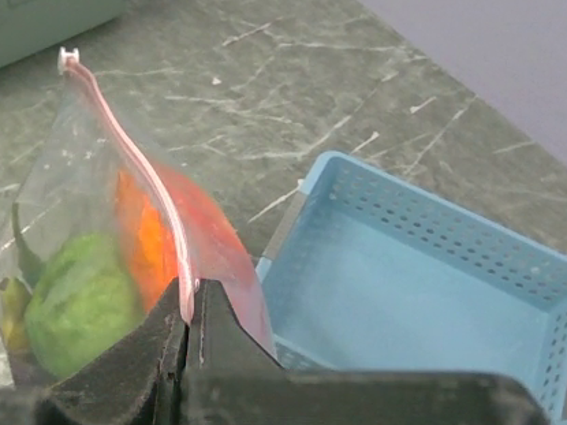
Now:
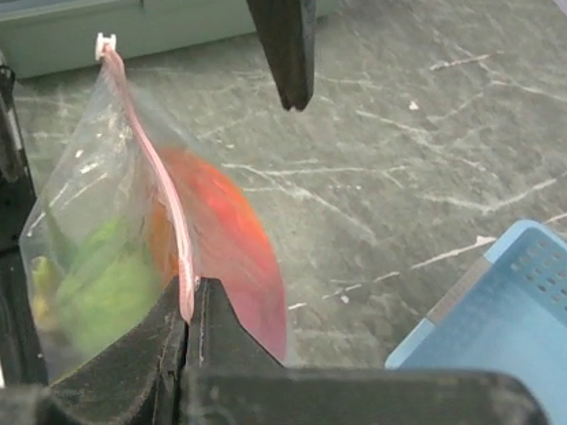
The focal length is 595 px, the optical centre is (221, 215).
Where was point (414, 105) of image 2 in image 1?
[217, 80]
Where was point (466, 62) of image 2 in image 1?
[253, 32]
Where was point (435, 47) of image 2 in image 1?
[223, 25]
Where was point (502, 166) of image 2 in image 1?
[304, 114]
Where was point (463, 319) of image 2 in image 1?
[303, 253]
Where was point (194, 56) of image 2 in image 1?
out of view
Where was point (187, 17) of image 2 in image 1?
out of view
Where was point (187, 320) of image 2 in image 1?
on the gripper
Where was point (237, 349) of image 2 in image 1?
on the gripper
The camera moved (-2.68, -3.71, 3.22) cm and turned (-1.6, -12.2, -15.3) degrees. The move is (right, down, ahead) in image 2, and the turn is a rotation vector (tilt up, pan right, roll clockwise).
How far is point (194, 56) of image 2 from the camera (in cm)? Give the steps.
Match in image 1: out of view, so can't triangulate
Depth ~ 70.8 cm
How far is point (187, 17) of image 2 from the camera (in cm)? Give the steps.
Match in image 1: out of view, so can't triangulate
Depth ~ 65.6 cm
